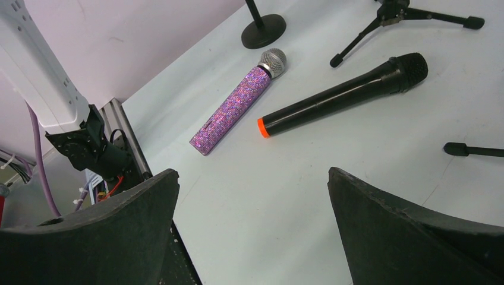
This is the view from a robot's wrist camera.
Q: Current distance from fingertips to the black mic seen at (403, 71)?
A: 0.286m
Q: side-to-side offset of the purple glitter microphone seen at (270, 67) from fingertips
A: right: 0.029m
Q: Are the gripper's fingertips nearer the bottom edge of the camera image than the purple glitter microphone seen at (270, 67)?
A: yes
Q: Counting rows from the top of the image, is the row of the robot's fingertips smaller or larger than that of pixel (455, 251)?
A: smaller
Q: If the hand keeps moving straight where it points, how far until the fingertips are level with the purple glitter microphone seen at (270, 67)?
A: 0.315m
